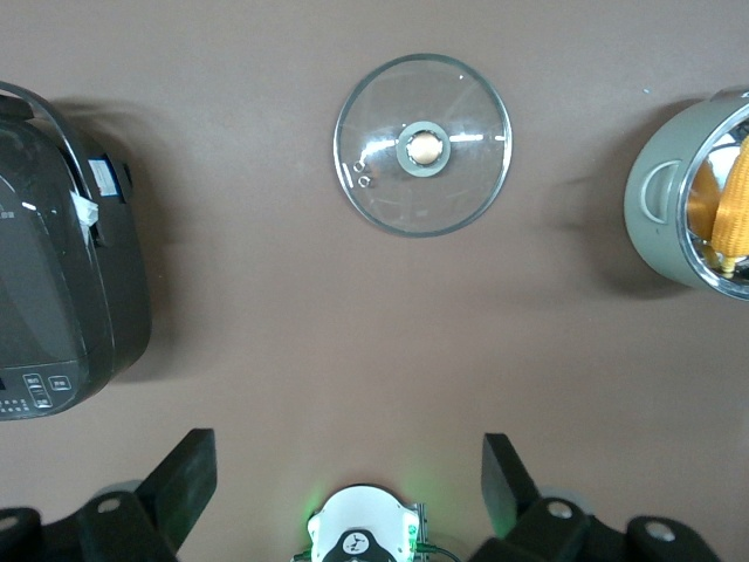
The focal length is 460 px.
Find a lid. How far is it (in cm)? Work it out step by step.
Pixel: (423, 143)
Edges: (422, 54), (422, 235)
Apparent size = 235 - 54 = 181 px
Actual size ≈ 24.0 cm
Depth = focal length * actual size / apparent size = 460 * 24.0 / 181 = 61.0 cm
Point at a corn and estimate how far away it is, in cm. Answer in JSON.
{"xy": [732, 219], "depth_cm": 50.5}
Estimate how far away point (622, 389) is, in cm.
70.3
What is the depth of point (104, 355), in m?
0.53
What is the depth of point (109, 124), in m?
0.62
